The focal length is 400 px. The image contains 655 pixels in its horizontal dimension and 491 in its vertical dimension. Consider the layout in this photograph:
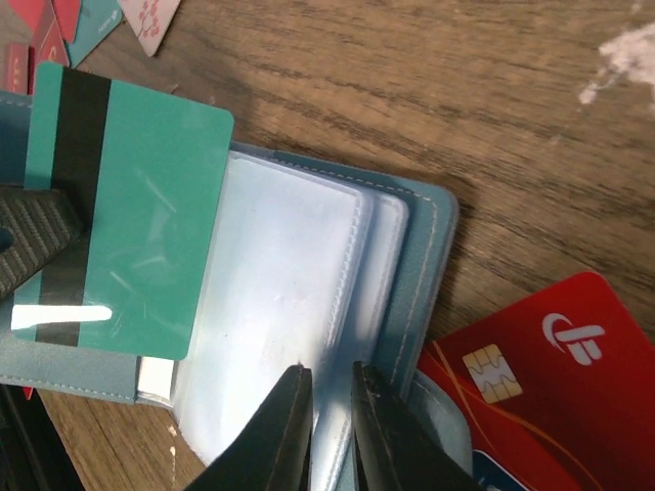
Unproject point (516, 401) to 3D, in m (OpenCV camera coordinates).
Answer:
(0.039, 0.032, 0.081)

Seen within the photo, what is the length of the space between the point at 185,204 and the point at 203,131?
23 millimetres

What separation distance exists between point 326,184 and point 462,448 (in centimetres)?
6.4

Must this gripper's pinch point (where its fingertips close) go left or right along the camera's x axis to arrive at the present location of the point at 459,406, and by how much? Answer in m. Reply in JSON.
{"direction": "right", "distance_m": 0.028}

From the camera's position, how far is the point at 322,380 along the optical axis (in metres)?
0.092

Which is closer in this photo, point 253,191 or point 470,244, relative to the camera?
point 470,244

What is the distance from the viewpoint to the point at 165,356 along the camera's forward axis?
134mm

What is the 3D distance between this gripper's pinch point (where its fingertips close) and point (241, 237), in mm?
48

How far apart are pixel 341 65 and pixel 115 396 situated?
0.135 meters

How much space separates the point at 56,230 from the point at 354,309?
8.9cm

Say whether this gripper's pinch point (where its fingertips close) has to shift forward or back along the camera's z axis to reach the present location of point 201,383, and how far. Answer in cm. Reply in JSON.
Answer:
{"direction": "forward", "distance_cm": 2.9}

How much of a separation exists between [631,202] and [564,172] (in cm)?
1.2

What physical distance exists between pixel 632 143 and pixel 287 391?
0.253 ft

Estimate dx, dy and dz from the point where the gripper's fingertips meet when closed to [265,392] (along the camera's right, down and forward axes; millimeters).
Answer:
(-17, 4, 8)

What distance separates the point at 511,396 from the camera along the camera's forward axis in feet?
0.268

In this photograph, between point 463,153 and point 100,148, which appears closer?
point 463,153

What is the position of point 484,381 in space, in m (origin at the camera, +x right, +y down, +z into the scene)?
(0.034, 0.029, 0.085)

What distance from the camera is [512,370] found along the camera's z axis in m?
0.081

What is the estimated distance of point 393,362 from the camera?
0.087m

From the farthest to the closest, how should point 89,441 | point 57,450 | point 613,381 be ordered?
point 57,450 → point 89,441 → point 613,381

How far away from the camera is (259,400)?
105 millimetres

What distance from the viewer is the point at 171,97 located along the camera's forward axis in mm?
115

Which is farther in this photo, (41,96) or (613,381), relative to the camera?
(41,96)

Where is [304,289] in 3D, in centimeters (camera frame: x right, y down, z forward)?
(-0.5, 1.1, 9.5)

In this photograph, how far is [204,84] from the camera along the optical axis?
14.3 cm

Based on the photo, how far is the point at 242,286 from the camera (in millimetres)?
111

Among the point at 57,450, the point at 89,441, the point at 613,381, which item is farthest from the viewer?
the point at 57,450
